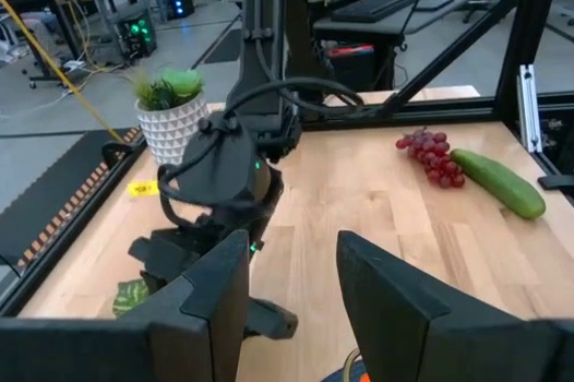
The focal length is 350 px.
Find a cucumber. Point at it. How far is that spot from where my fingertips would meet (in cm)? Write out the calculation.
Where the fingertips would meet: pixel (291, 250), depth ≈ 11.0 cm
Cucumber: pixel (512, 190), depth ≈ 47.2 cm
Forward = object depth - fingertip depth = 47.2 - 11.0 = 36.2 cm
Right of the fingertips ≈ 33.1 cm
Down from the fingertips ≈ -1.7 cm
Straight-line distance = √(forward² + right² + down²) = √(36.2² + 33.1² + (-1.7)²) = 49.1 cm
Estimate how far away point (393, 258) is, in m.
0.09
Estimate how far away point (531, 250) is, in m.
0.42
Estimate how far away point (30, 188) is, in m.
2.42
